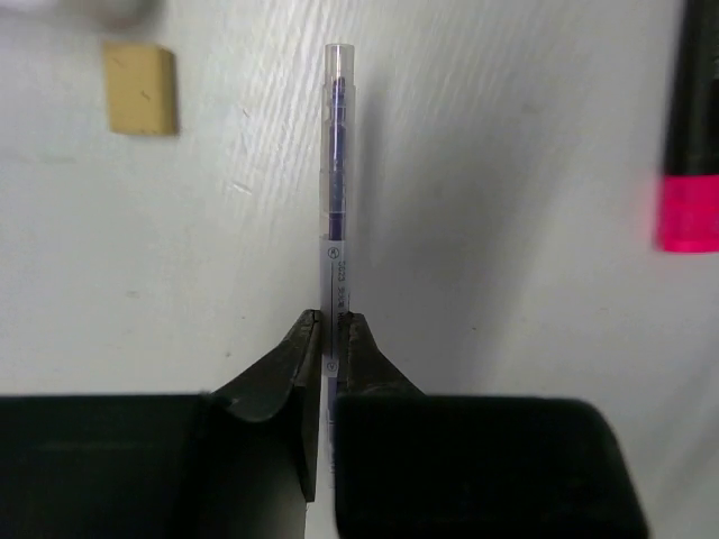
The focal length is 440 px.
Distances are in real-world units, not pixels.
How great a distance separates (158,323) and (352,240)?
0.312ft

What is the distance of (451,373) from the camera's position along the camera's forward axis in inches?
8.12

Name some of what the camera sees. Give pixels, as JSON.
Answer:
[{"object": "clear pen", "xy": [337, 168]}]

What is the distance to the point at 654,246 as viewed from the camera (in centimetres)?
18.5

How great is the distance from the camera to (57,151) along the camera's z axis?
0.172 metres

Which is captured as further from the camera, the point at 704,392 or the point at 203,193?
the point at 704,392

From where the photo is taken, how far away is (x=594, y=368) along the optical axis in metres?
0.205

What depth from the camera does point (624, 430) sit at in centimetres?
21.7

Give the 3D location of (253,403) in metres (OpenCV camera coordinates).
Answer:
(-0.016, 0.022, 0.073)

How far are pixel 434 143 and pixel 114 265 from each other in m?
0.143

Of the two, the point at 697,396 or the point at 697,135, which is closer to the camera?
the point at 697,135

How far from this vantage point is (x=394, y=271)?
0.620 feet

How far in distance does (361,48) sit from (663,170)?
12.8cm

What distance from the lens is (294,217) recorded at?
7.13 inches

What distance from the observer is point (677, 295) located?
0.192m

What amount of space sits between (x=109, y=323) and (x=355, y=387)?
0.159m

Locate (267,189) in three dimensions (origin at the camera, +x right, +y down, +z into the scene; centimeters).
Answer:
(-3.3, -3.4, 17.7)
